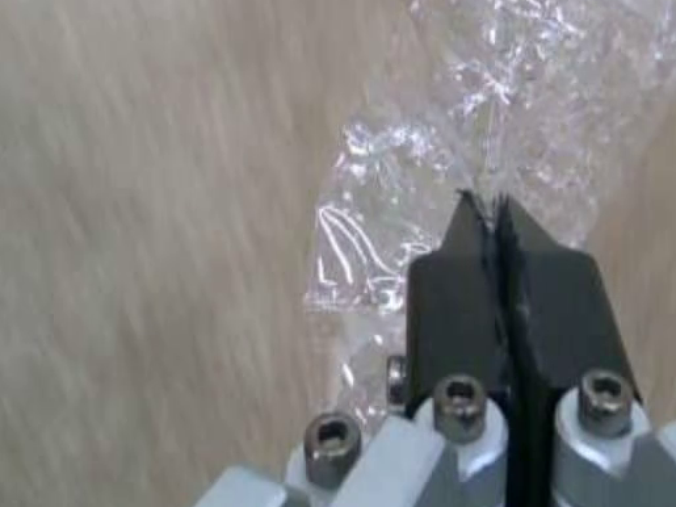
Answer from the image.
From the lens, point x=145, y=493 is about 0.247 meters away.
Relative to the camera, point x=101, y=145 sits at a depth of 0.317 meters.
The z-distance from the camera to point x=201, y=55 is 0.314 meters.
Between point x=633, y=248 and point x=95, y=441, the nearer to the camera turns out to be point x=633, y=248.
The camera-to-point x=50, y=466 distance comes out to 0.266 meters.
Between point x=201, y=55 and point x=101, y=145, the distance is 0.056 meters.
